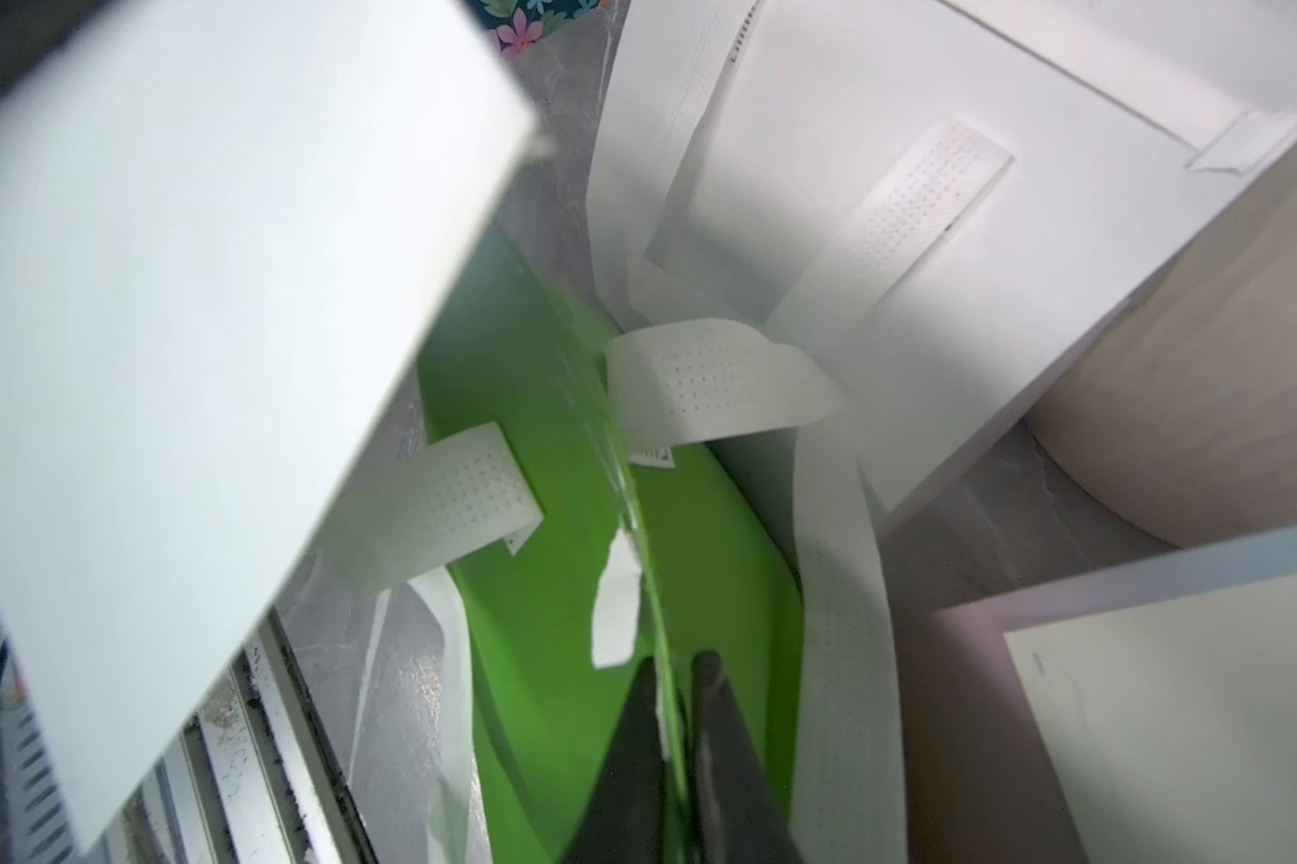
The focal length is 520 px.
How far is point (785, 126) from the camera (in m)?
0.194
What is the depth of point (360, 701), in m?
0.285
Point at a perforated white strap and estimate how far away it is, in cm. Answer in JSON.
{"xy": [944, 174], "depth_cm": 15.4}
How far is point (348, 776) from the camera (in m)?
0.268
